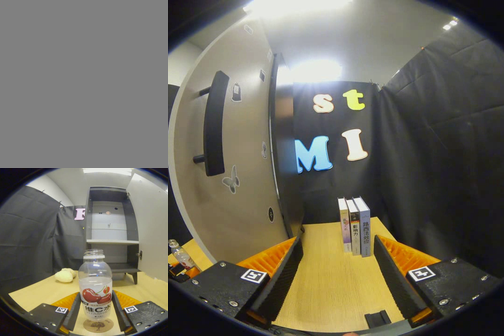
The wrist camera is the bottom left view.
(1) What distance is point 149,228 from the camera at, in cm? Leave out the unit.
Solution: 26.4
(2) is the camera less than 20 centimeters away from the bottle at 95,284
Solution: yes
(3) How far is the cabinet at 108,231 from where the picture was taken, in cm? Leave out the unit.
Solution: 69.1
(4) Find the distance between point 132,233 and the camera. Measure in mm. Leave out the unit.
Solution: 498
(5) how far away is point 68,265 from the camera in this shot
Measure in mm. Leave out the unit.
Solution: 1090
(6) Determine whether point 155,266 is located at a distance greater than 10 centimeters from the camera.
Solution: yes
